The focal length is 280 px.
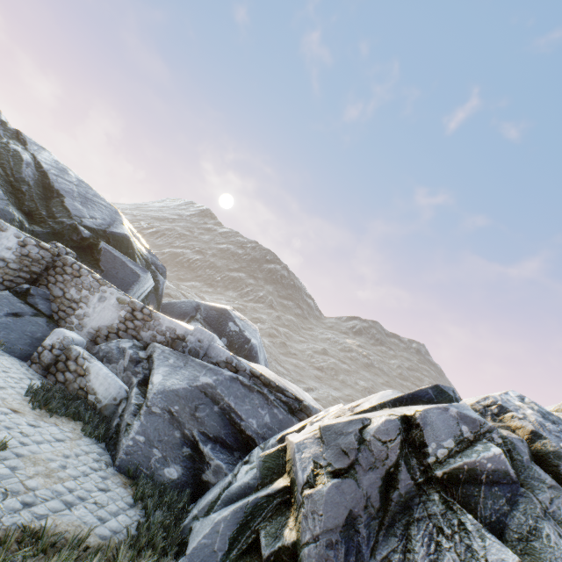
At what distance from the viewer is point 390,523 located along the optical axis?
11.6 feet

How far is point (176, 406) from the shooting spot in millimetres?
6559

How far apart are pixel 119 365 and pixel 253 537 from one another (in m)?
5.80

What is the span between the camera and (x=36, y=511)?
12.5ft

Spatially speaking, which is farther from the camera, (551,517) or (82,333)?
(82,333)

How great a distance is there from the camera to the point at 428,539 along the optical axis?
321cm

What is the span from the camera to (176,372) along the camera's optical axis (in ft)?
23.4

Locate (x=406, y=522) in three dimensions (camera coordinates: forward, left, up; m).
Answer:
(3.48, -1.55, -3.00)

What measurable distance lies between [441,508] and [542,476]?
4.99 feet

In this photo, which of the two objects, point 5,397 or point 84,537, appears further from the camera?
point 5,397

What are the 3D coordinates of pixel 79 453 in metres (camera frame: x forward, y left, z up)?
(5.45, 3.91, -3.35)

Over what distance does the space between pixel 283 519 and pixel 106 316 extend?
26.0 feet

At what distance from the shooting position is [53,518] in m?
3.84

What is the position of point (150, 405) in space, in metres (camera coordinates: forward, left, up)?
(6.32, 2.93, -2.79)

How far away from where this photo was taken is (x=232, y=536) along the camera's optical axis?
160 inches

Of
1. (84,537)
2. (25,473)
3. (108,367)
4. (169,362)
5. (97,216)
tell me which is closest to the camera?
(84,537)

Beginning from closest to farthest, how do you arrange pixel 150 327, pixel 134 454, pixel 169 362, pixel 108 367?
pixel 134 454, pixel 169 362, pixel 108 367, pixel 150 327

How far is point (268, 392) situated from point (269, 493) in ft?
10.3

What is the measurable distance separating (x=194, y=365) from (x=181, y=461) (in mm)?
2171

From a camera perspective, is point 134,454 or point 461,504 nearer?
point 461,504

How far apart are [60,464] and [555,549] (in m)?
7.05

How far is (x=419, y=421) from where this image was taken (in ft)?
14.2

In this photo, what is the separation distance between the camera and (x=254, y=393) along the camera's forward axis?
7.37 meters
